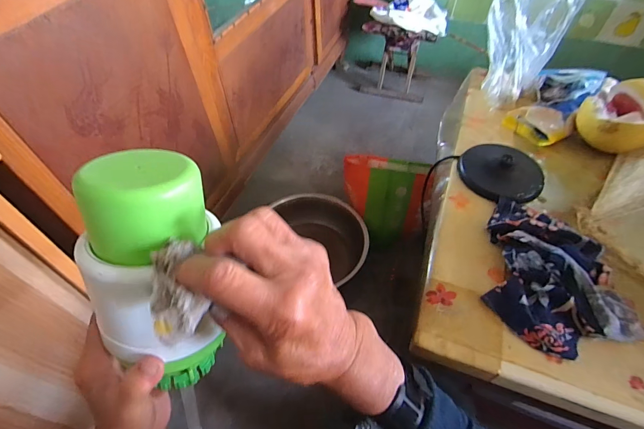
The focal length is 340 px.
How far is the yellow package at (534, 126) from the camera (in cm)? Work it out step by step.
Endpoints: (506, 115), (569, 135)
True span: about 14.0 cm
Apparent span = sqrt((569 - 506)^2 + (135 - 115)^2) = 66 px
Depth = focal length * true span / apparent span = 340 * 14.0 / 66 = 72.1 cm
